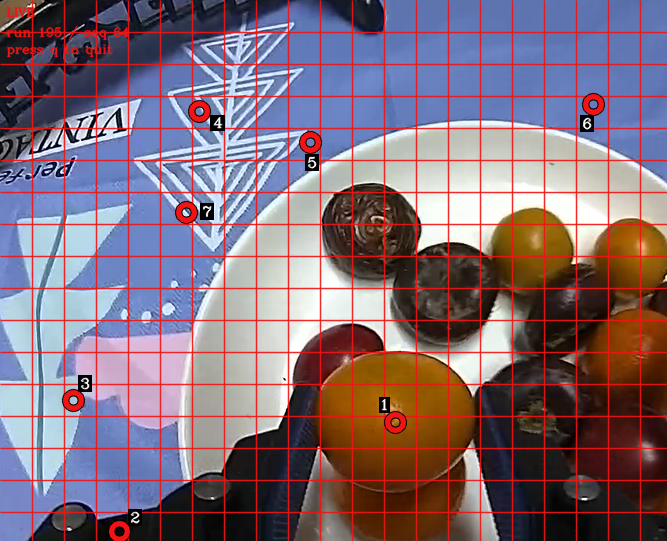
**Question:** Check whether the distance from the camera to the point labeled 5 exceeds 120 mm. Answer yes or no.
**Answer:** Yes

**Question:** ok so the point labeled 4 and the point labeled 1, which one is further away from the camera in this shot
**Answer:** The point labeled 4

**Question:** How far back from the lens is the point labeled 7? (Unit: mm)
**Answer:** Approximately 252 mm

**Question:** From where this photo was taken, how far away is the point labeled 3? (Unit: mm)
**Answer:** Approximately 209 mm

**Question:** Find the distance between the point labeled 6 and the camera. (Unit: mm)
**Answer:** Approximately 258 mm

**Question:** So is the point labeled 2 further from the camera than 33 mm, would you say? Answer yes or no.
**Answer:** Yes

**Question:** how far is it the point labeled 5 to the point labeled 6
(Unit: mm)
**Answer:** Approximately 177 mm

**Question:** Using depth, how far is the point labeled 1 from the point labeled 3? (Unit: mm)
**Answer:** Approximately 182 mm

